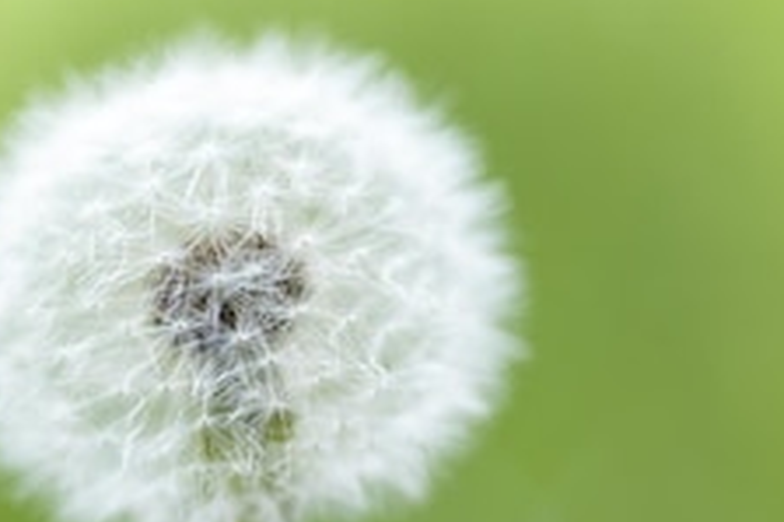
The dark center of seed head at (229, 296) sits twenty-seven centimetres from the camera.
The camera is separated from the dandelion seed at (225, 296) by twenty-seven centimetres.
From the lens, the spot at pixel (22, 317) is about twenty-nine centimetres away.
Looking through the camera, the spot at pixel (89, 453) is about twenty-eight centimetres away.
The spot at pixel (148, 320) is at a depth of twenty-eight centimetres.
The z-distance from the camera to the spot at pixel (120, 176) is twenty-eight centimetres.
